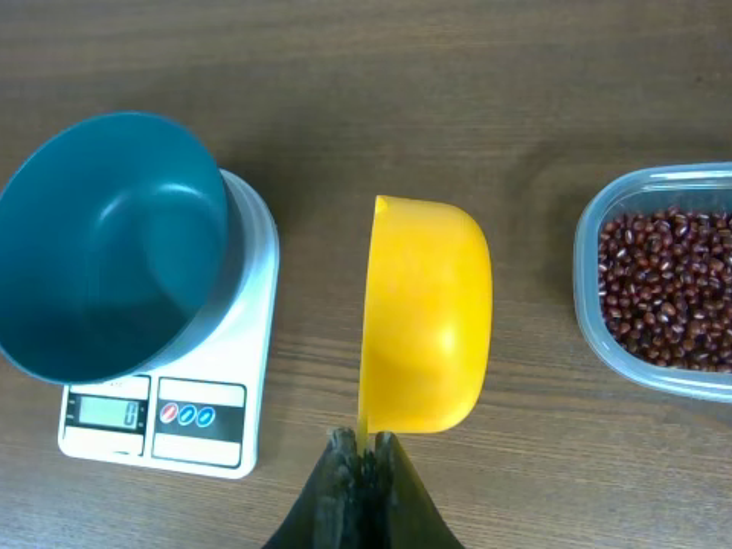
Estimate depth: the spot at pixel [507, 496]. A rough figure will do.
approx. 12 inches
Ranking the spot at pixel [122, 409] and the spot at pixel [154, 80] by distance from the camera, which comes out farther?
the spot at pixel [154, 80]
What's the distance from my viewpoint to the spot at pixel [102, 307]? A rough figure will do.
approx. 14 inches
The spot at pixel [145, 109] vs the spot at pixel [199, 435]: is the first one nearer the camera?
no
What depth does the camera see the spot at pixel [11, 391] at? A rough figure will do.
approx. 16 inches
